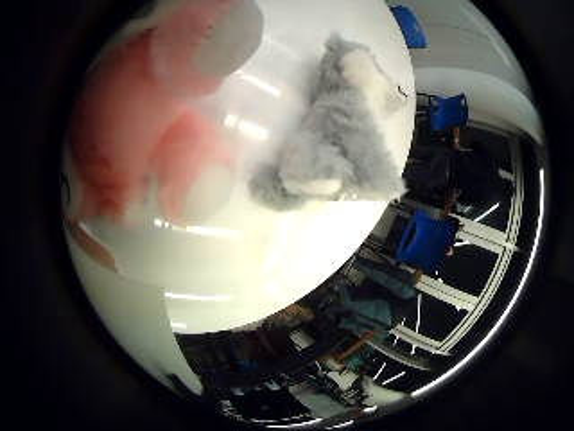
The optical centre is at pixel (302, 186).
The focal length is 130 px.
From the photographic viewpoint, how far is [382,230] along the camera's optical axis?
6.747 feet

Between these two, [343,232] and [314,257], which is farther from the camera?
[343,232]

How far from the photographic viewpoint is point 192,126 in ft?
0.212

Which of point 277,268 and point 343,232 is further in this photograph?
point 343,232

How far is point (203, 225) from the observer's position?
0.267ft

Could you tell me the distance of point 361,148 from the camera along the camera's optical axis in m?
0.060

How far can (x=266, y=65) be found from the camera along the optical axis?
79 millimetres

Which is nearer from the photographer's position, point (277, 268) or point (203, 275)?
point (203, 275)

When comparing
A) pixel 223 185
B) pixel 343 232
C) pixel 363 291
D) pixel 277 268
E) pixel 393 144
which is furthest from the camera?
pixel 363 291

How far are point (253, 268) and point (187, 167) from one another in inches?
4.26

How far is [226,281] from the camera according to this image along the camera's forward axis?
0.098 m

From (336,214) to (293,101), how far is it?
5.45 inches

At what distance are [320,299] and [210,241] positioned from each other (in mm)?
2388

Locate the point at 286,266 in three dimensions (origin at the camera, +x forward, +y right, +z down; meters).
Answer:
(0.138, -0.022, 0.097)

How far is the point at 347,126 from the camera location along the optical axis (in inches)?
2.52

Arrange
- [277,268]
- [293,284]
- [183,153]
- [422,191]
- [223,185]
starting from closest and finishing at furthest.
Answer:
[183,153]
[223,185]
[277,268]
[293,284]
[422,191]

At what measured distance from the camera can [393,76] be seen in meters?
0.200

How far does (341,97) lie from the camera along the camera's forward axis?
7.2 centimetres

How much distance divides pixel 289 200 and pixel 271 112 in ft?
0.226

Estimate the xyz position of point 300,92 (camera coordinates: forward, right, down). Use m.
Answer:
(0.102, -0.004, -0.078)

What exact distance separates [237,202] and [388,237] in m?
2.544

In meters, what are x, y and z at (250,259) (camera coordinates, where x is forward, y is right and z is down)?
(0.110, -0.052, 0.072)

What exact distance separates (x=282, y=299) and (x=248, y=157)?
192mm
